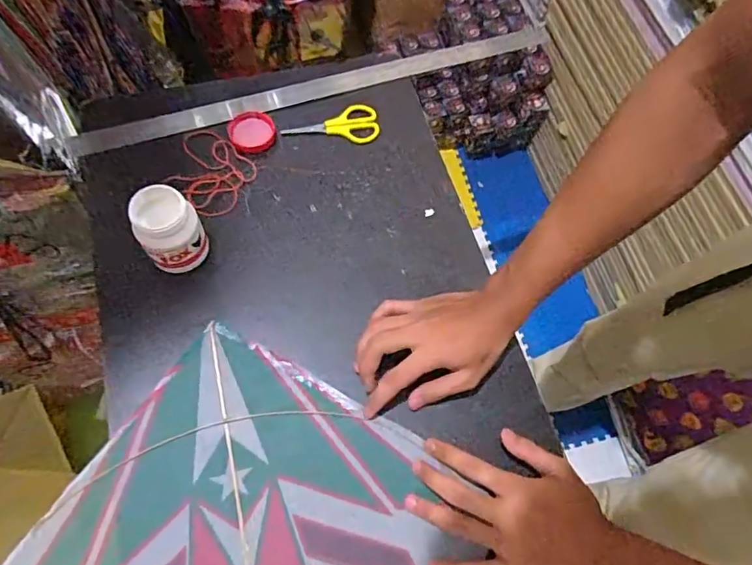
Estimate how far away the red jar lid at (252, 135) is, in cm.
60.3
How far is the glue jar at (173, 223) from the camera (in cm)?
50.2
